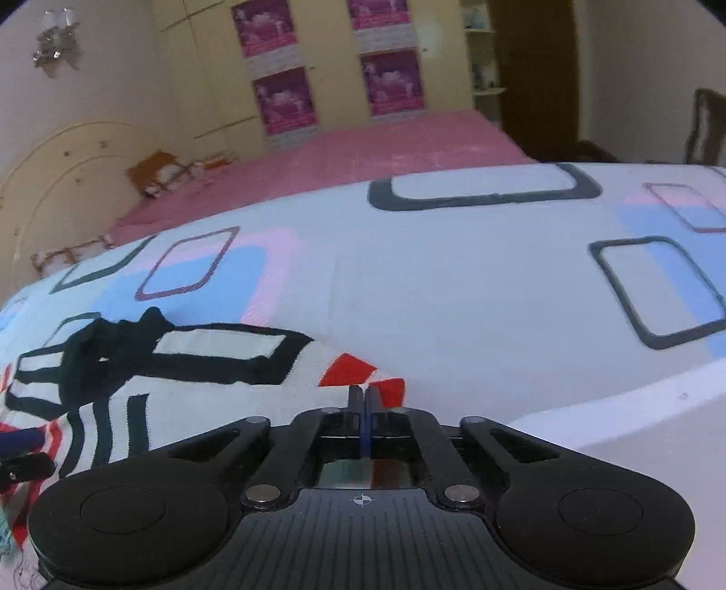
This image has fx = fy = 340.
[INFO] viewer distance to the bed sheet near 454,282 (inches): 8.6
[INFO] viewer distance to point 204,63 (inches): 66.8
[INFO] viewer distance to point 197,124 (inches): 79.3
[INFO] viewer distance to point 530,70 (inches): 78.6
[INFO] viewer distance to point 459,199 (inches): 11.9
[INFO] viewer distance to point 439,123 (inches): 55.6
